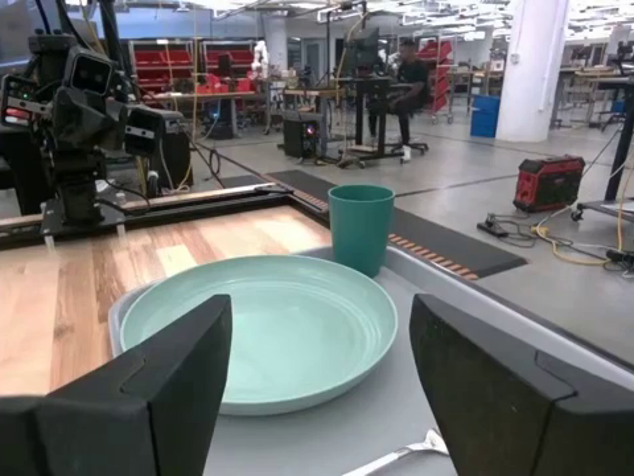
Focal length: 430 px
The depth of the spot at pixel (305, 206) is 81 cm.
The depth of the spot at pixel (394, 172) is 492 cm.
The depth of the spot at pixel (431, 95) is 583 cm.
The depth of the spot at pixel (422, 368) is 10 cm.
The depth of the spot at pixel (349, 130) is 567 cm.
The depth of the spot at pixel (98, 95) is 51 cm.
